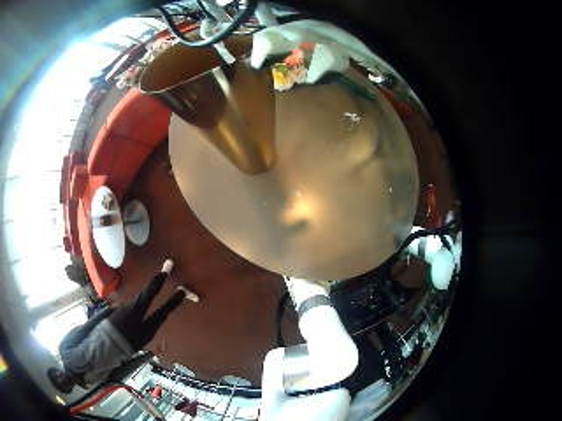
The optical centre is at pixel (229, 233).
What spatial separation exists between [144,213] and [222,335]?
184.4 cm

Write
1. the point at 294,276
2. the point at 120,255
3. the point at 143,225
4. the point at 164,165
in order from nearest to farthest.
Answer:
1. the point at 294,276
2. the point at 120,255
3. the point at 164,165
4. the point at 143,225

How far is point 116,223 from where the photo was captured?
1.022 m

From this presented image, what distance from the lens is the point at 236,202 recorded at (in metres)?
0.329

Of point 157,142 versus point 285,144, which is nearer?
point 285,144

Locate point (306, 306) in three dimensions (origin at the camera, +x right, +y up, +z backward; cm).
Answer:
(18.1, -16.8, -25.1)

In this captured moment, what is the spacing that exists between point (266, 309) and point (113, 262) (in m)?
1.736

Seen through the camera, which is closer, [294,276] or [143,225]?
[294,276]

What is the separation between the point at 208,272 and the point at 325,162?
4.335ft

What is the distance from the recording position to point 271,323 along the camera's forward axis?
1202 millimetres

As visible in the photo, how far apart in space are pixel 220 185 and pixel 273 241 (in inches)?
7.82

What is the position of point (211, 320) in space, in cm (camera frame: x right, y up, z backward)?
(-19.8, -106.2, -142.4)

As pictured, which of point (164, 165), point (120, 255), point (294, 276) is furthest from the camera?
point (164, 165)

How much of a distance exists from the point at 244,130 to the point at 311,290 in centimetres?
36.9

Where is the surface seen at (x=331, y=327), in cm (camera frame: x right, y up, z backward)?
(19.8, -18.0, -17.3)

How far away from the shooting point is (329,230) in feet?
0.889

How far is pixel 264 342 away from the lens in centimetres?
126.4

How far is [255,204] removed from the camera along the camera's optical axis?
315mm

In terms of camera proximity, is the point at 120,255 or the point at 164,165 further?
the point at 164,165

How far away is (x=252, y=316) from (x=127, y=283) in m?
2.166

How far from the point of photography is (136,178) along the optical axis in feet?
4.791

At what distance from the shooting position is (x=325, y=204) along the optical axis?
26.3 cm

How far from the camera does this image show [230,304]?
1312mm
